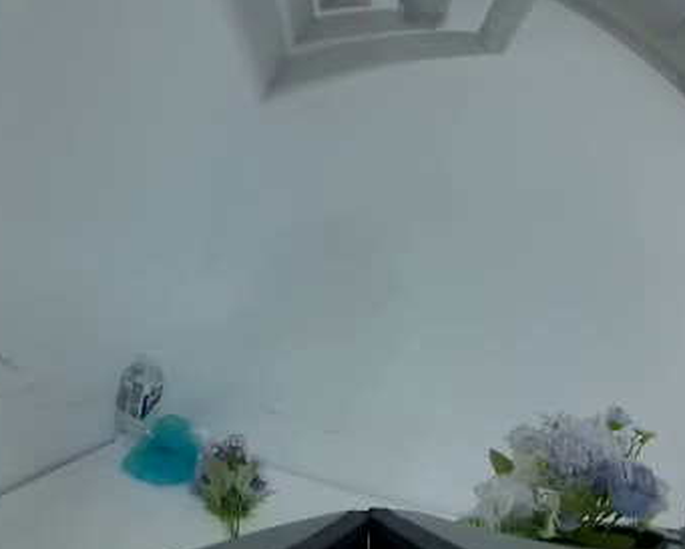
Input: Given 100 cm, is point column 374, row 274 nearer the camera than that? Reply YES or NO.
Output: YES.
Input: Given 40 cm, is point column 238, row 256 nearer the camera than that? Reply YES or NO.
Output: NO.
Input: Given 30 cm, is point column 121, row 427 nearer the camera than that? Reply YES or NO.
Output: NO.
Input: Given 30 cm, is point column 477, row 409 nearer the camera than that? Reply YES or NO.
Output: NO.
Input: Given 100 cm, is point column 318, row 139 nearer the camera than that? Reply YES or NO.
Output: YES.
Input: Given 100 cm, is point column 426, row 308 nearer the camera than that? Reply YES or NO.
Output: YES.
